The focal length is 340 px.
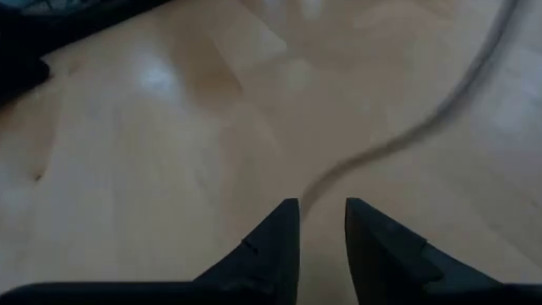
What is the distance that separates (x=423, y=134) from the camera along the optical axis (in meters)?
0.143

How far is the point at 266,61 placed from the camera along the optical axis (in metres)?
0.228

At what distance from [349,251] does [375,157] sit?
0.186 feet

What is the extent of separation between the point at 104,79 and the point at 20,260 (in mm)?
169

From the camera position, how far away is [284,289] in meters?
0.067

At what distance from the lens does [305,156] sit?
155 millimetres

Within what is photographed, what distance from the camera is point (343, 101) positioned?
0.175m

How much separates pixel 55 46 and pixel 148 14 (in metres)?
0.107

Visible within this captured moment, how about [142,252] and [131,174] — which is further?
[131,174]

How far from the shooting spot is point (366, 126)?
0.515ft

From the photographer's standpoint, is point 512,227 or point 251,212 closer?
point 512,227

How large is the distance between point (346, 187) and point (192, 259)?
0.067 metres

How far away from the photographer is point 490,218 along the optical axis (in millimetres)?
109

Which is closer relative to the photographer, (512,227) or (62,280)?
(512,227)

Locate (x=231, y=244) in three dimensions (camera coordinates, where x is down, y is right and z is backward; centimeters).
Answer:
(3.6, -1.5, -13.3)

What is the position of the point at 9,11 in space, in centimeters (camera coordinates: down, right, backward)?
(-14.4, -26.5, -35.9)

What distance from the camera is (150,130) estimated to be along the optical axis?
0.210 meters
